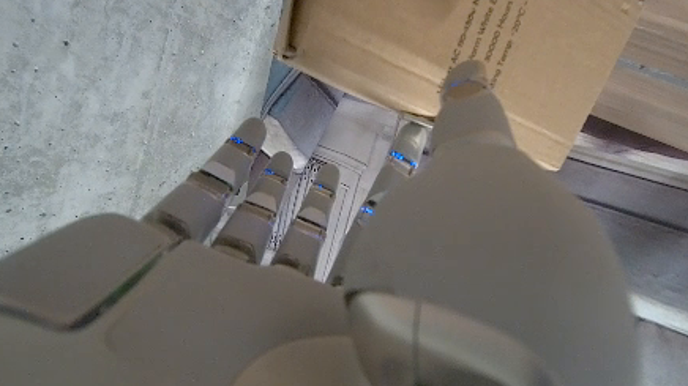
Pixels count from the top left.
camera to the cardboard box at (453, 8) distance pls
13.9 centimeters, roughly.
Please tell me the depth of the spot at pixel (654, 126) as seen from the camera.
The depth is 39.4 centimeters.
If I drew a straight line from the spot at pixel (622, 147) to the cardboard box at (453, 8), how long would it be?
About 48.7 centimeters.
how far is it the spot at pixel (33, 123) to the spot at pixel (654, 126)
~65.1 centimeters
